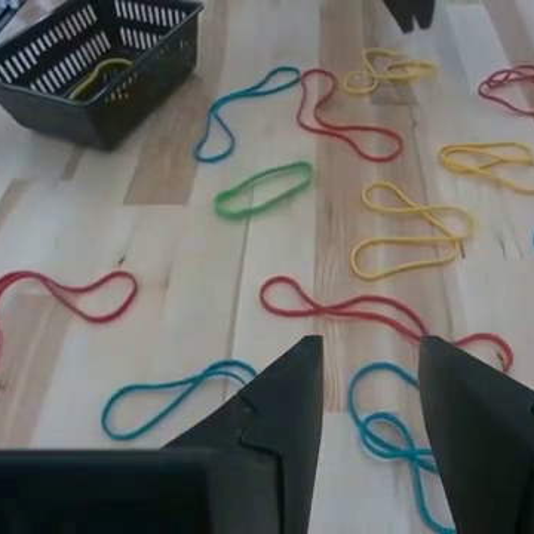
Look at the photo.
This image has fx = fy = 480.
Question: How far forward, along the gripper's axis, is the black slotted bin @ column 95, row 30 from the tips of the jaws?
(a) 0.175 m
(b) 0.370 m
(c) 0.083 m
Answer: b

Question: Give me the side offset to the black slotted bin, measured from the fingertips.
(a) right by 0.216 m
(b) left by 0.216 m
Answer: b

